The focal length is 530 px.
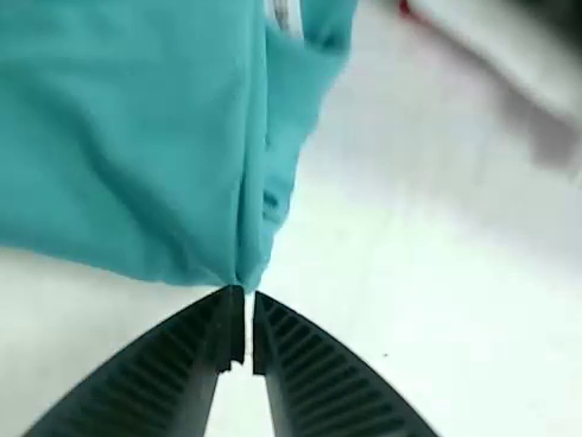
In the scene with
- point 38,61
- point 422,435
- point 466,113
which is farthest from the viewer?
point 466,113

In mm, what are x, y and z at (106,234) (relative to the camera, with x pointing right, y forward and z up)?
(-50, 145, -4)

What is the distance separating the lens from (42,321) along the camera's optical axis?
6.01 inches

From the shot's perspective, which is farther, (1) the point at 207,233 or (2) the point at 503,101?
(2) the point at 503,101

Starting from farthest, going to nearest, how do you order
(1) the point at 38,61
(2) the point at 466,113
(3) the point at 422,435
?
(2) the point at 466,113
(1) the point at 38,61
(3) the point at 422,435

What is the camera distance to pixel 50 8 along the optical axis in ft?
0.44

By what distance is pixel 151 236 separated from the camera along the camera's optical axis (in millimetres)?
147

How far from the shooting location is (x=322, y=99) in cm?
15.3

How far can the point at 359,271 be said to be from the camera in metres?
0.17

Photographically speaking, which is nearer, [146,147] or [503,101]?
[146,147]

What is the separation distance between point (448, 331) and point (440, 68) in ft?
0.27

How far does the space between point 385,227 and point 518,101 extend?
0.183ft

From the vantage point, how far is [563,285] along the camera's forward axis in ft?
0.57

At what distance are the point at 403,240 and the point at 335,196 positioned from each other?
25 mm

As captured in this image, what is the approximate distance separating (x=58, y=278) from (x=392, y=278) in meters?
0.10

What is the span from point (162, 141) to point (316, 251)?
5.6 centimetres

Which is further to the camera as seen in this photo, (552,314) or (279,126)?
(552,314)

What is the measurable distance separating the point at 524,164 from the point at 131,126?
11.8cm

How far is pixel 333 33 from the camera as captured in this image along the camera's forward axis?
0.488 feet

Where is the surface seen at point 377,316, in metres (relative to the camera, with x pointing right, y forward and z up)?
(0.027, 0.167, -0.031)

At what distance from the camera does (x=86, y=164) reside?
0.14 metres

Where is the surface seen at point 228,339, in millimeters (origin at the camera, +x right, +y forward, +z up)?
(-14, 121, -27)

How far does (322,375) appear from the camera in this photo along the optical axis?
0.325 ft
